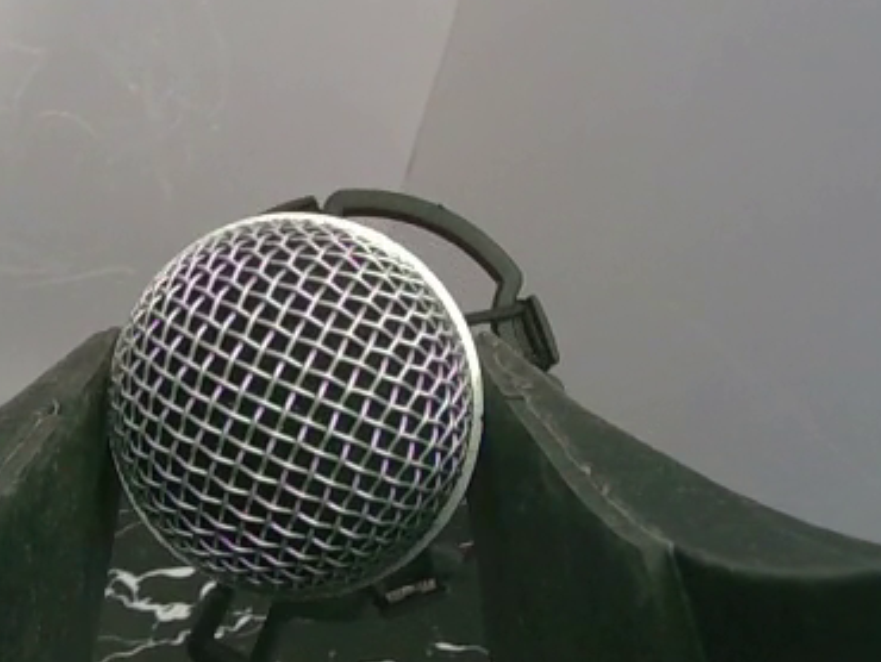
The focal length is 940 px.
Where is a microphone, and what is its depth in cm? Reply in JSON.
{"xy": [296, 403], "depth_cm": 11.0}
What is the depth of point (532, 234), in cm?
61.9
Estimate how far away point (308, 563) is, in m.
0.11
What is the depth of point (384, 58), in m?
0.65
